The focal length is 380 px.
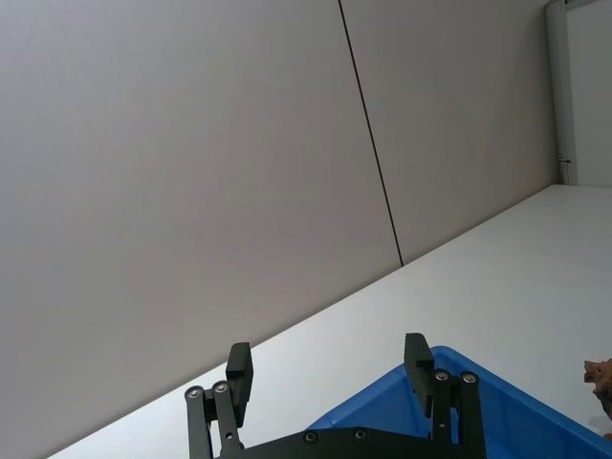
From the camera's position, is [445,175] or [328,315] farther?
[445,175]

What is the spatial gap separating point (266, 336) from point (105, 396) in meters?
0.218

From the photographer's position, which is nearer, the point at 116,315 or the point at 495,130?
the point at 116,315

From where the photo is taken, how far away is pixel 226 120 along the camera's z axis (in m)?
0.489

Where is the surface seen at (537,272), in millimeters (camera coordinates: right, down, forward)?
(326, 68, 529)

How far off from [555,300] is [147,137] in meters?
0.536

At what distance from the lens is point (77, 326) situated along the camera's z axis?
439 millimetres

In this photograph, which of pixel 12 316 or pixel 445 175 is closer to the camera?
pixel 12 316

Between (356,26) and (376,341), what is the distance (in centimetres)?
44.8

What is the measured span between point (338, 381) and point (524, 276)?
0.304 metres

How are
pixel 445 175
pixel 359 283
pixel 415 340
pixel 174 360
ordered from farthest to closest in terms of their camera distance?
1. pixel 445 175
2. pixel 359 283
3. pixel 174 360
4. pixel 415 340

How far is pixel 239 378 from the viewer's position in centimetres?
16.1

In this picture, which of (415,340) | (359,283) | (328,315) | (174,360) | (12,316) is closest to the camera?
(415,340)

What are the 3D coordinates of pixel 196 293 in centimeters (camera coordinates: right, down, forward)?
(-14.8, 9.2, 50.0)

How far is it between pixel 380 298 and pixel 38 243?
447mm

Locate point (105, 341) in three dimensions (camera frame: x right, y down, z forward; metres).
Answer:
(-0.246, 0.144, 0.456)

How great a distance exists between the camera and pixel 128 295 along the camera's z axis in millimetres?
461

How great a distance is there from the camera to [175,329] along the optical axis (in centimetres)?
49.4

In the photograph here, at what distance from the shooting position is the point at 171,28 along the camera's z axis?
44.7 cm

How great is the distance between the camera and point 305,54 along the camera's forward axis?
52.5 cm

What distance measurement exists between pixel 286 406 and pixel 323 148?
1.139ft

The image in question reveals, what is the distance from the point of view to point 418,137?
629 mm

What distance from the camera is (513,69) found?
2.255ft
